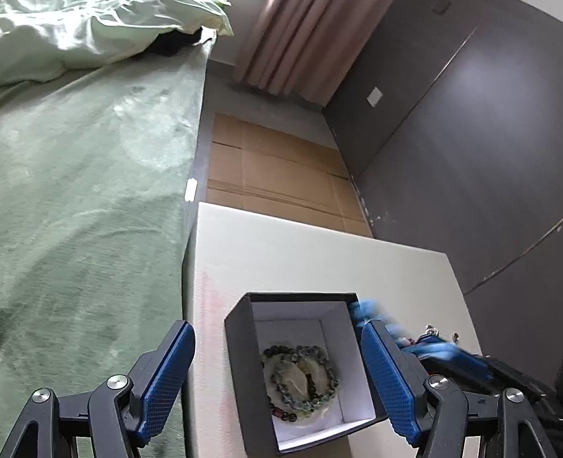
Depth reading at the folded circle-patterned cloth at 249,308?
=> The camera can't see the folded circle-patterned cloth from here.
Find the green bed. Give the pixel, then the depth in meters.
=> 41,226, 0.194 m
